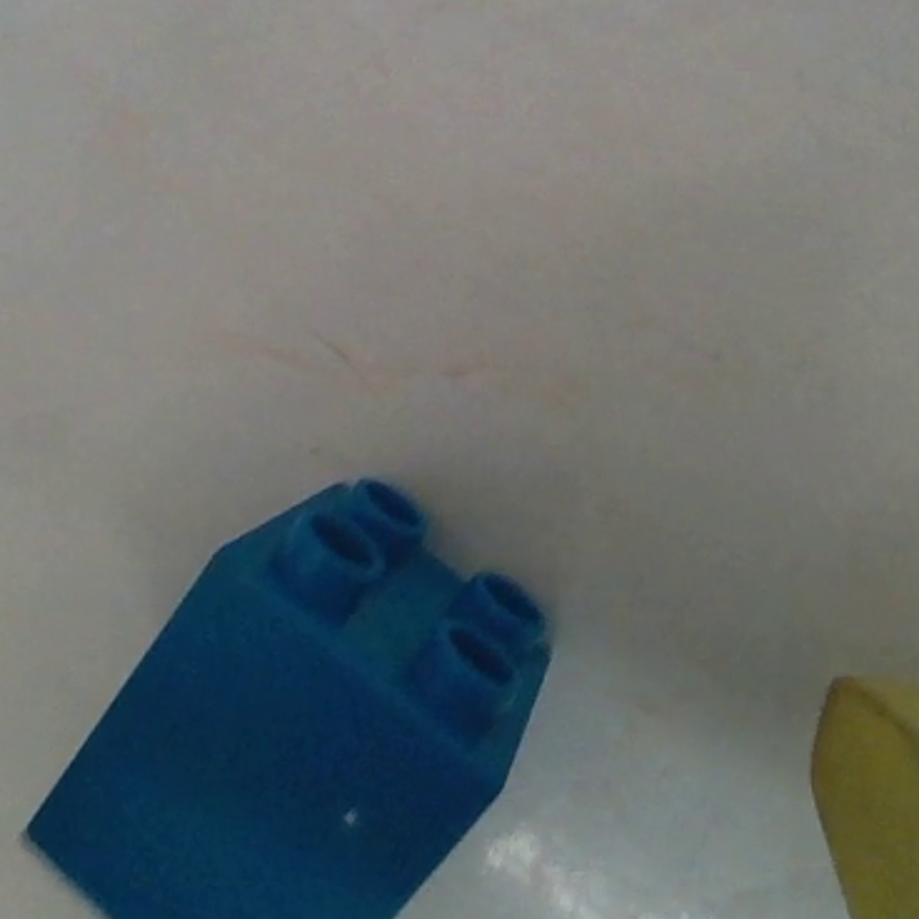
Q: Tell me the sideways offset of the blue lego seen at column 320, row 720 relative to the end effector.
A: 0.7 cm to the left
